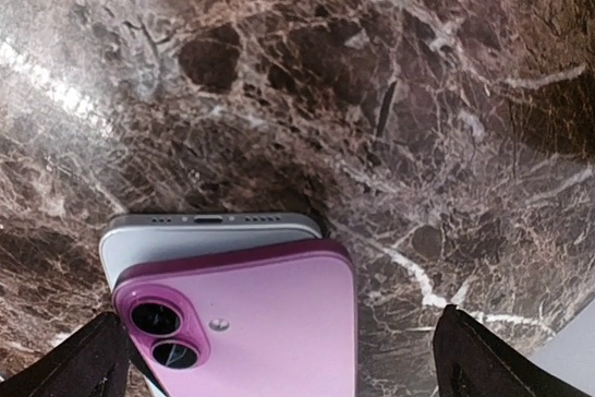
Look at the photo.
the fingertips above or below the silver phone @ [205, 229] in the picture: Below.
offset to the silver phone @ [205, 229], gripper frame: Left: 2.2 cm, then up: 2.2 cm, then forward: 2.1 cm.
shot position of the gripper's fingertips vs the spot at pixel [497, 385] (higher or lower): Higher.
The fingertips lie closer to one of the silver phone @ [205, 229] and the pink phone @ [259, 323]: the pink phone.
